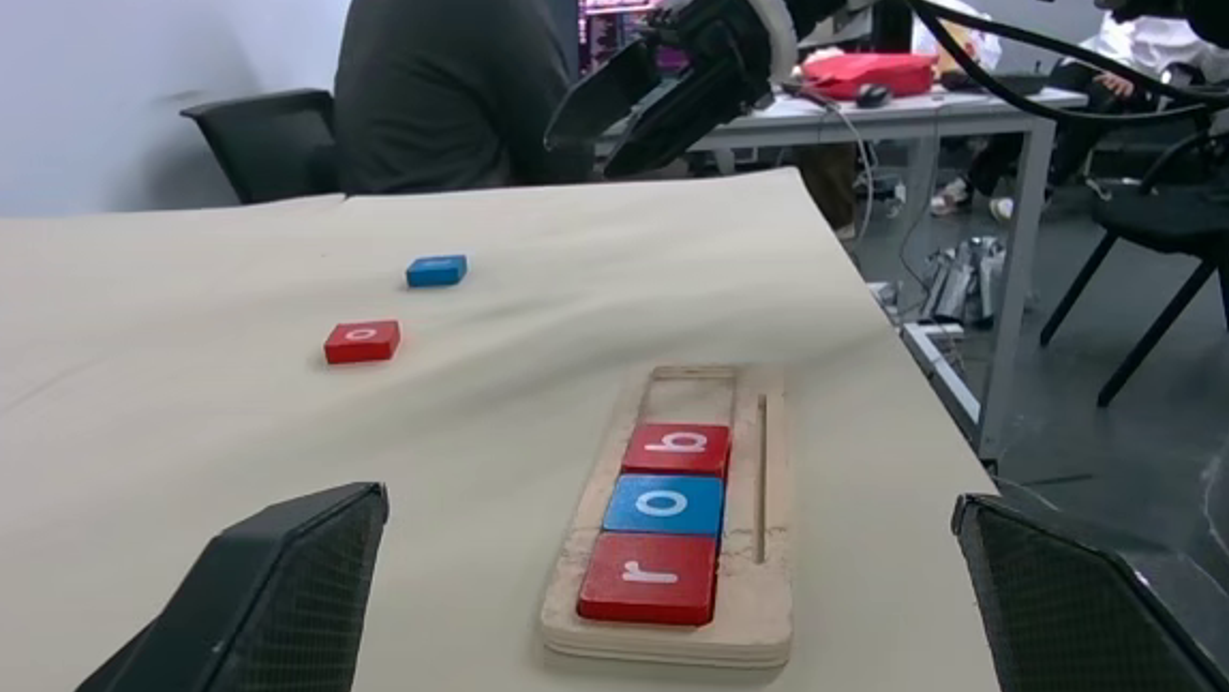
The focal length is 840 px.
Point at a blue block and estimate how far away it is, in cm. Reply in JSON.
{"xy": [677, 504], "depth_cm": 22.5}
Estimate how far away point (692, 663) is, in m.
0.186
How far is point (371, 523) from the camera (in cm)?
9.8
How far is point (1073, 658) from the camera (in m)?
0.077
